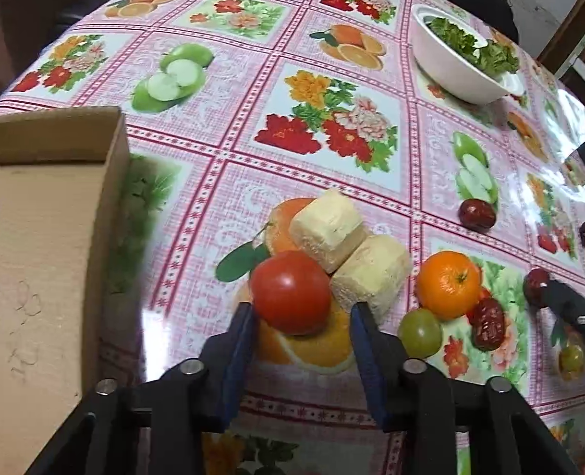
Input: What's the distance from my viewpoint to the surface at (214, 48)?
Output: about 20.5 cm
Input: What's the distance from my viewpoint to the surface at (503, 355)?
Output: about 14.4 cm
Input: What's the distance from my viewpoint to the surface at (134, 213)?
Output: about 13.8 cm
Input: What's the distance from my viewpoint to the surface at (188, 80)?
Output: about 18.4 cm
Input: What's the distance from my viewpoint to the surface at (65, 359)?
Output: about 9.4 cm
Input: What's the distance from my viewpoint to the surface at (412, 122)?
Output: about 21.3 cm
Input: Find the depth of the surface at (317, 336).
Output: about 13.2 cm
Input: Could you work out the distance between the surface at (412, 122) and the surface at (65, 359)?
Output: about 27.3 cm
